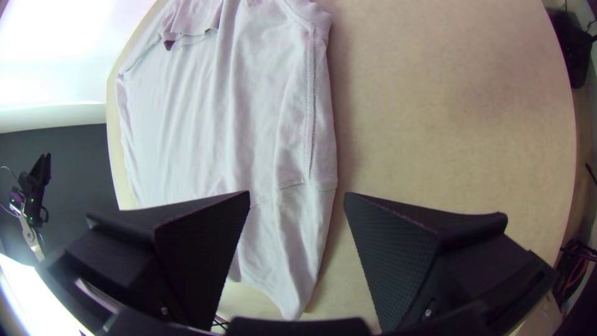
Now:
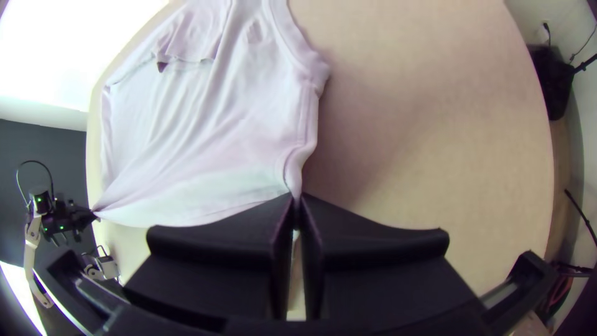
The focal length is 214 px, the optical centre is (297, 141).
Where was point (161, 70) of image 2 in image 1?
[169, 48]
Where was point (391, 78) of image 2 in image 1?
[397, 26]
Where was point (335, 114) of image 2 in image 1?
[341, 67]
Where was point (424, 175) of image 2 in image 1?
[440, 128]
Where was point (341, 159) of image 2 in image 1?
[351, 113]
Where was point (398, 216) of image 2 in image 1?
[414, 173]
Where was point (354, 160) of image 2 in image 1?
[365, 113]
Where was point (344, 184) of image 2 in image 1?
[356, 139]
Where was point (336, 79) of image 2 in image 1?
[340, 32]
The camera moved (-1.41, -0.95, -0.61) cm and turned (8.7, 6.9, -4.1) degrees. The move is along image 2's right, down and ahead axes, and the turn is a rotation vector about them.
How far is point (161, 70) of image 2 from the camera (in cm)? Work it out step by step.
Match in image 1: (169, 48)
Lens distortion: too large to triangulate
Depth ≈ 30.3 cm
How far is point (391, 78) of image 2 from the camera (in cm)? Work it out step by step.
Match in image 1: (397, 26)
Lens distortion: too large to triangulate
Depth ≈ 17.0 cm
